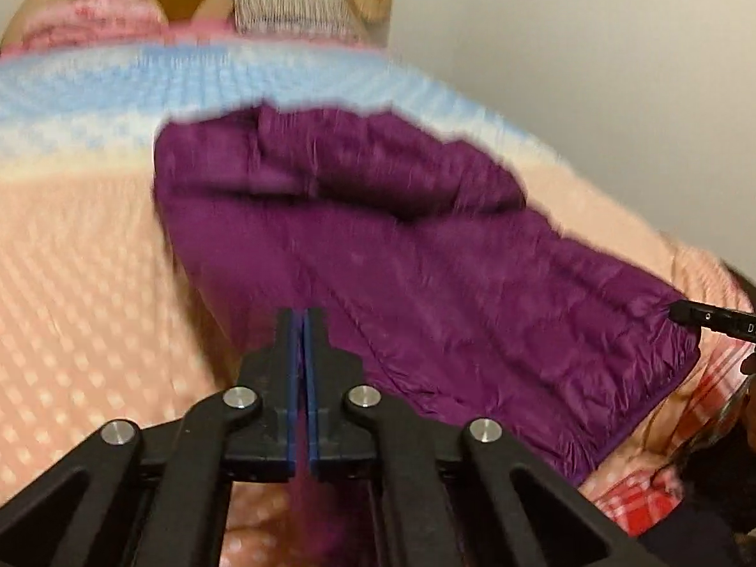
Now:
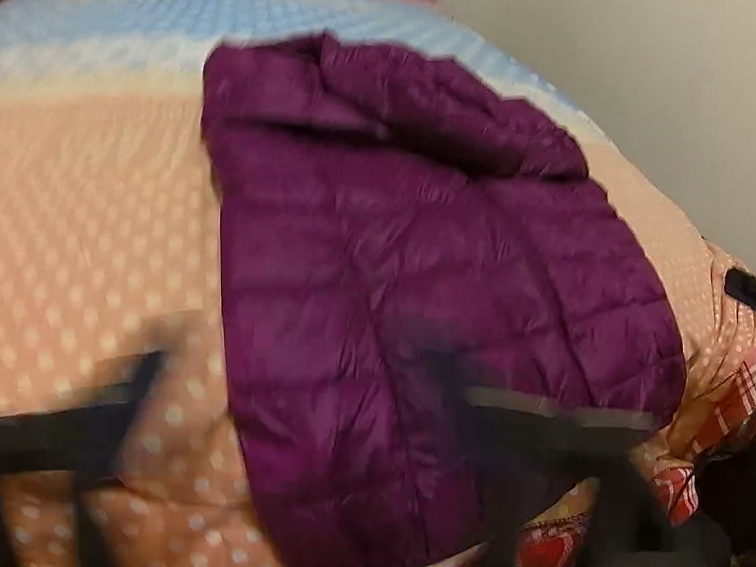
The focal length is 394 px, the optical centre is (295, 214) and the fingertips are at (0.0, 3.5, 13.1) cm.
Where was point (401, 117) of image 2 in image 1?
[330, 176]
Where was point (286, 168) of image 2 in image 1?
[230, 232]
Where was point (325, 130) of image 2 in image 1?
[262, 194]
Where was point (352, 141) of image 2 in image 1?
[289, 201]
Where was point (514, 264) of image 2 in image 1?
[442, 300]
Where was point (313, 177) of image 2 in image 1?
[255, 238]
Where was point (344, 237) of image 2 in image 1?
[287, 292]
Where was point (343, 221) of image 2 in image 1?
[285, 277]
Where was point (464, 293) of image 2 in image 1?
[396, 333]
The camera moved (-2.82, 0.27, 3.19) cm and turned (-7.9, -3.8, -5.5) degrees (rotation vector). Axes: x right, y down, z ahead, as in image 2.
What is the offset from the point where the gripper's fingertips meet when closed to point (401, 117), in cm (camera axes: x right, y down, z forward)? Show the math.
In image 1: (330, 176)
Lens distortion: too large to triangulate
Depth by eye: about 32.9 cm
Right of the camera: about 9.3 cm
Down from the camera: about -8.5 cm
Offset = (right, down, depth) - fingertips = (9.3, -8.5, 32.9) - (0.0, 3.5, 13.1) = (9.3, -12.0, 19.8) cm
Between the fingers? no
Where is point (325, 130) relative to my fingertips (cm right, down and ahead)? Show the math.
In image 1: (262, 194)
Lens distortion: small
Corrected for the turn = (262, 194) rotated by (7.9, 3.8, 5.5) degrees = (293, 137)
Parallax in x = 293 - 325 = -32 px
Pixels from centre = 293 - 295 = -2 px
Depth = (focal length * move right - pixels from centre * move ahead) / parallax = (394 * (-2.82) - (-2) * 3.19) / (-32) = (-1111.08 - (-6.38)) / (-32) = -1104.7 / (-32) = 34.5 cm
Right of the camera: about 2.6 cm
Down from the camera: about -7.5 cm
Offset = (right, down, depth) - fingertips = (2.6, -7.5, 34.5) - (0.0, 3.5, 13.1) = (2.6, -11.0, 21.4) cm
Between the fingers? no
